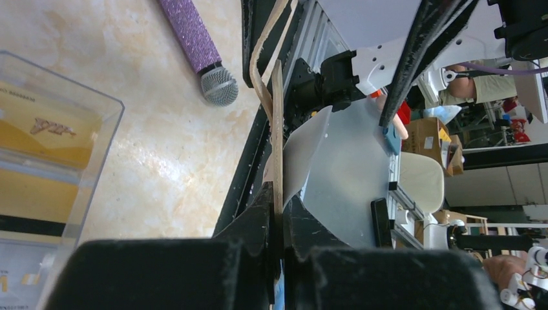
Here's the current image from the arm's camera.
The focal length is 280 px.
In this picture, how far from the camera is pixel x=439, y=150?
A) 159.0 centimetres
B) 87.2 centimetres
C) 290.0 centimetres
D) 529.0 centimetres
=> C
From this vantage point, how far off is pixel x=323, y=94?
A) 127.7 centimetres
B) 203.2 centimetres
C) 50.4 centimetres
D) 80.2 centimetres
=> C
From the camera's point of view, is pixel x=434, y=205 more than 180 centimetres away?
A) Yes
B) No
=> B
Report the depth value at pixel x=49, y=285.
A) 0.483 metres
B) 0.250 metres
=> B
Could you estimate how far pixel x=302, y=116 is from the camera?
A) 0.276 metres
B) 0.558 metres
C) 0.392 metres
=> B
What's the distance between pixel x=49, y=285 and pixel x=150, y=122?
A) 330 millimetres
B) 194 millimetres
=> B
